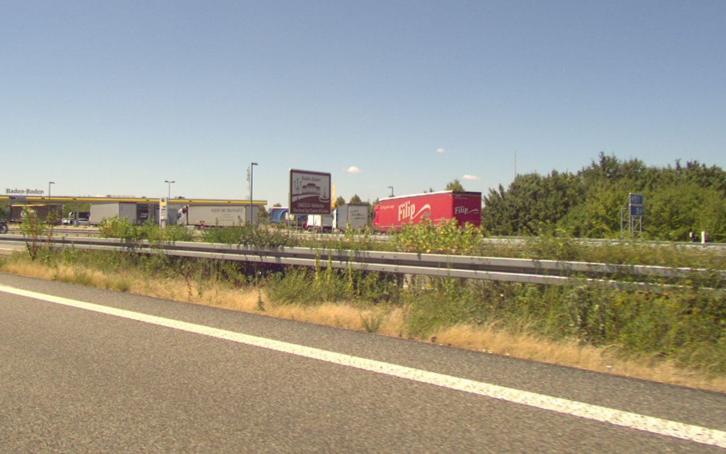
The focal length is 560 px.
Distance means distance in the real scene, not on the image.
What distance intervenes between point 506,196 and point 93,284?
45.7 m

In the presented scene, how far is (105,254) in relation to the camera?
1339cm

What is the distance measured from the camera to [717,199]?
4050 centimetres

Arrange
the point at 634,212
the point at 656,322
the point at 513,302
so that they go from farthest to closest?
the point at 634,212, the point at 513,302, the point at 656,322

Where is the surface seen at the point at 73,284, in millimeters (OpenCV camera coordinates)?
(-5949, 1153, 10930)

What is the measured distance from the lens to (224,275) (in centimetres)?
1097

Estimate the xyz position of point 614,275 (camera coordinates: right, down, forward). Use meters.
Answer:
(2.91, 0.54, 7.02)

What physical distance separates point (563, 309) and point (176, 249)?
7.92m

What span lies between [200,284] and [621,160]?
159 ft

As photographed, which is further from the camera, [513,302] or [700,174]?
[700,174]

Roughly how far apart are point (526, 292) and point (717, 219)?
3863 cm

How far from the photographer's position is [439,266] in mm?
8198

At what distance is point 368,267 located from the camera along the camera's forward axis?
29.2 ft

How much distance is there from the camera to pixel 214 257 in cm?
1103

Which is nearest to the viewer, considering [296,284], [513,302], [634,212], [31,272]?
[513,302]

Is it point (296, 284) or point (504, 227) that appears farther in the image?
point (504, 227)

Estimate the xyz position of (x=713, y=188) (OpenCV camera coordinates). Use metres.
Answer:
(23.77, -2.61, 41.64)

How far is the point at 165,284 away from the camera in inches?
432

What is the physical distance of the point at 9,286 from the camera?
1059 cm

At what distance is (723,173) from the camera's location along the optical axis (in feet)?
161

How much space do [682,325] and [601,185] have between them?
47013 millimetres

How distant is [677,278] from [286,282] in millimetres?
6037

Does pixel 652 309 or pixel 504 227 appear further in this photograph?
pixel 504 227
